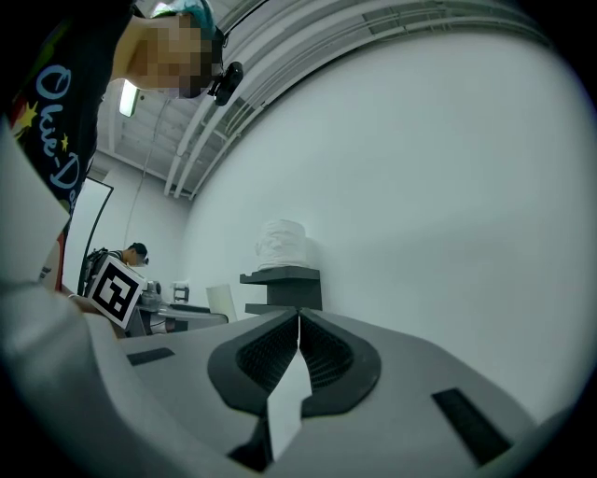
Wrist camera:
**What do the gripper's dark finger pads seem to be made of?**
They seem to be made of ridged black rubber or soft plastic.

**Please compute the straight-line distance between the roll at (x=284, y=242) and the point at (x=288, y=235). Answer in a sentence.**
The distance is about 1.7 cm.

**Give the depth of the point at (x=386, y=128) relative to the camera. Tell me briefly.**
Looks like 27.5 cm.

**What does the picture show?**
A fisheye view over a gripper's closed jaws shows a white wrapped object on a dark stand against a pale wall, with a person leaning in at the left and another in the background.

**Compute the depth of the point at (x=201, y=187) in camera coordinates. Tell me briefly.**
Maybe 209.1 cm.

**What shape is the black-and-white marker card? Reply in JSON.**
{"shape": "square"}

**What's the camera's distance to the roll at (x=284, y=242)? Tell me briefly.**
Approximately 26.4 cm.

